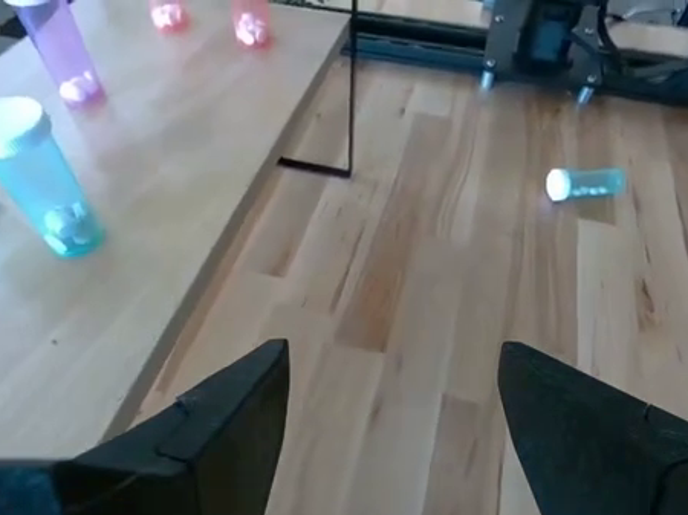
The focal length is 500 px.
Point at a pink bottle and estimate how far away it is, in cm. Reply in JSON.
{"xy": [45, 23], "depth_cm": 24.3}
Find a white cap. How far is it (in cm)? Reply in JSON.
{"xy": [5, 127], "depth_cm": 16.7}
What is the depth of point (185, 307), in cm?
20.2
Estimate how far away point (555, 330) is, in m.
0.36
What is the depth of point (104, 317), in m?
0.19
